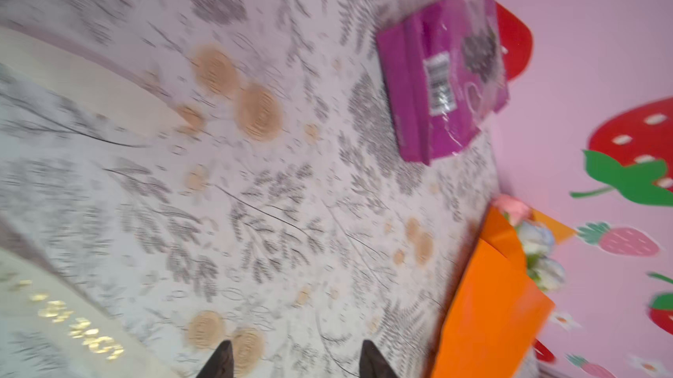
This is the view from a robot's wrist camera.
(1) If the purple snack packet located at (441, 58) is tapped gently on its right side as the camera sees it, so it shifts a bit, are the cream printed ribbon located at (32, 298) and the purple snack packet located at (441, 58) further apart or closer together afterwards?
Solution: closer together
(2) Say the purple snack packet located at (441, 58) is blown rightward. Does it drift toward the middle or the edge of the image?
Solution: the edge
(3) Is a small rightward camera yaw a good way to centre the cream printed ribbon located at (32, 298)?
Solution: no
